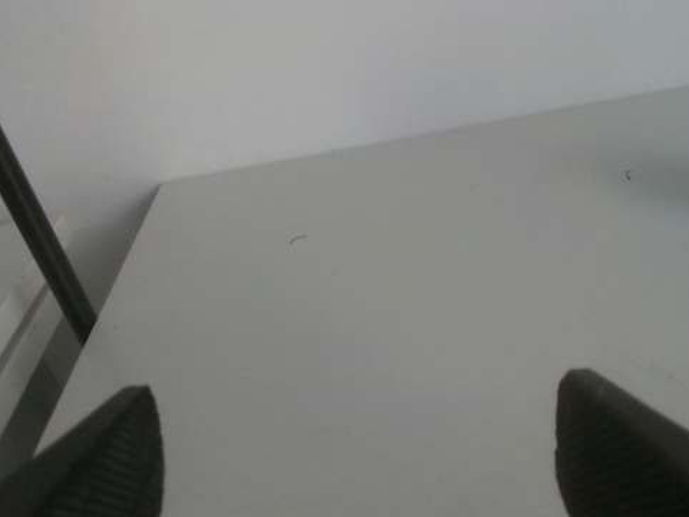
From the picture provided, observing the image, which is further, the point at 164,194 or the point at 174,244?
the point at 164,194

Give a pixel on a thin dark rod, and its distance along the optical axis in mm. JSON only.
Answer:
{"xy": [0, 171], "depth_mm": 410}

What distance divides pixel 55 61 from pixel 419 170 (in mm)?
344

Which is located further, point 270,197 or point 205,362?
point 270,197

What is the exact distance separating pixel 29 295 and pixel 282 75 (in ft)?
0.962

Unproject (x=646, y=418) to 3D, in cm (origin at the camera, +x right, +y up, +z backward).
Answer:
(4.4, -2.4, -9.6)

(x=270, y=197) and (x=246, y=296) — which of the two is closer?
(x=246, y=296)

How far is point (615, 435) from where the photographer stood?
0.317ft

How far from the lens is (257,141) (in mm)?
640

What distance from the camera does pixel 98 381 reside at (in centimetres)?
41.9

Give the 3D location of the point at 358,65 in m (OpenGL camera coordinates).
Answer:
(0.013, 0.178, -0.600)

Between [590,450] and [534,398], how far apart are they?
24.4 centimetres

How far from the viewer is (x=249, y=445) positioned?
34.7cm

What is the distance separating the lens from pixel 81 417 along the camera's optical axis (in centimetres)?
39.3

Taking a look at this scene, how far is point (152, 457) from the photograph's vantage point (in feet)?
0.371

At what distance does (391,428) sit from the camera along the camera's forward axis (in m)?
0.339

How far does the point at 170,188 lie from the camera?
652mm

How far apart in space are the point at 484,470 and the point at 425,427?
0.039 meters
